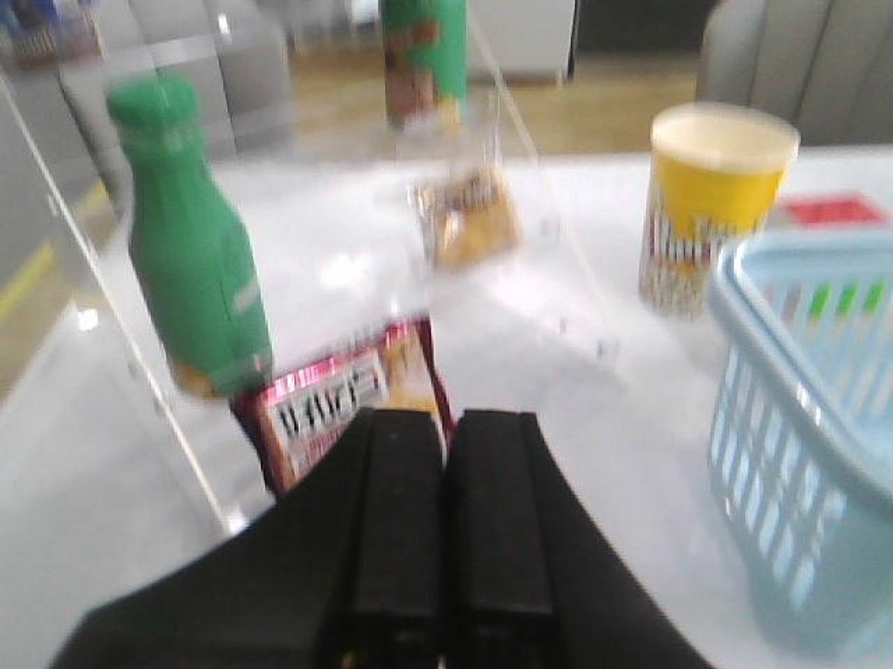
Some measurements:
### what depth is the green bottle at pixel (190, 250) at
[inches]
14.6 inches from the camera.

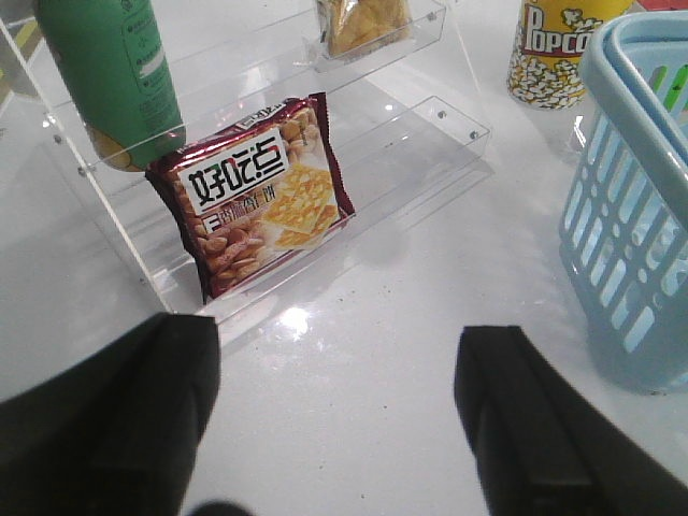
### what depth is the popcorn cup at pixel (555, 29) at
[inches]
20.5 inches from the camera.

